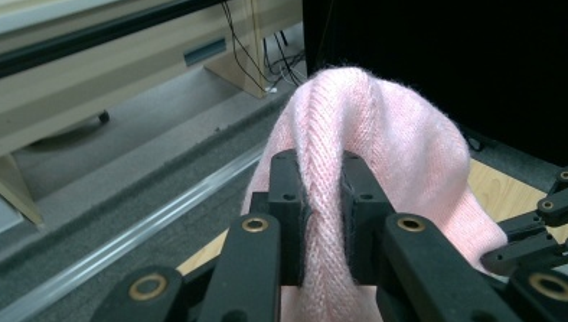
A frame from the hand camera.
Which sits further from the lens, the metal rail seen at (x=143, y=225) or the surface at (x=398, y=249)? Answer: metal rail seen at (x=143, y=225)
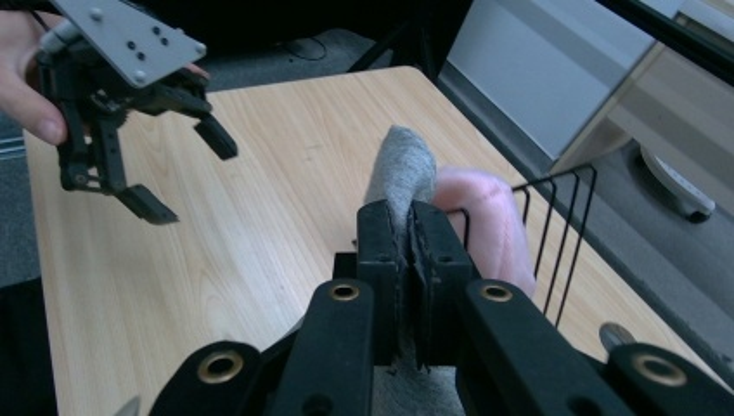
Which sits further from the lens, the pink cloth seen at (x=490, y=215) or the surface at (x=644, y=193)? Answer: surface at (x=644, y=193)
